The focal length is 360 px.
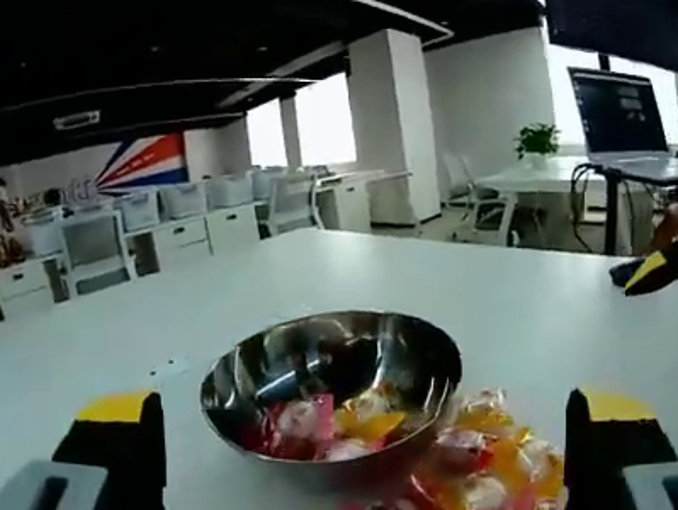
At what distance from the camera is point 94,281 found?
1.852m

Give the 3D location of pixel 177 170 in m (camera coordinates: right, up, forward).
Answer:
(-3.217, 1.593, 6.433)

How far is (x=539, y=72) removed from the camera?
11.567 ft

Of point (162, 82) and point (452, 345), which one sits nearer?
point (452, 345)

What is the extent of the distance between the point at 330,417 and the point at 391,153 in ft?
13.901

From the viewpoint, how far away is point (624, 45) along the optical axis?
20.92 inches

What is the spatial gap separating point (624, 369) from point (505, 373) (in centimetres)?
13.7

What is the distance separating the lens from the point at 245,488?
24.5cm

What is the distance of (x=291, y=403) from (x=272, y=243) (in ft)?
2.843

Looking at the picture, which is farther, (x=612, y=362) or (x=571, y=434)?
(x=612, y=362)

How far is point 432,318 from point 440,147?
4.857 m

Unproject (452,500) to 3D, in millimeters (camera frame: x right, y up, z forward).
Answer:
(72, -169, 193)

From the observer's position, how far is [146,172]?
627.8cm

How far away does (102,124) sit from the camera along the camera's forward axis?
17.925 ft

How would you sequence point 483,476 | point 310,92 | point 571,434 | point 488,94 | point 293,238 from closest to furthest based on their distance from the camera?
point 571,434
point 483,476
point 293,238
point 488,94
point 310,92

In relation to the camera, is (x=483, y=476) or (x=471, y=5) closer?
(x=483, y=476)

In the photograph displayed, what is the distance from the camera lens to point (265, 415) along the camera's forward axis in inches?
10.99

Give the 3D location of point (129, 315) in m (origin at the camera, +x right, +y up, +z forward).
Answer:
(-0.439, -0.133, 0.653)

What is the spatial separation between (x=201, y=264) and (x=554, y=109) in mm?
4359

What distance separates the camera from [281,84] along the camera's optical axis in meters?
5.638

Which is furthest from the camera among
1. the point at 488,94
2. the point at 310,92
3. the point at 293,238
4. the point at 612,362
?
the point at 310,92

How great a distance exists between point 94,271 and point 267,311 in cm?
187.6

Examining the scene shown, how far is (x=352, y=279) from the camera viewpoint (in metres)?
0.709
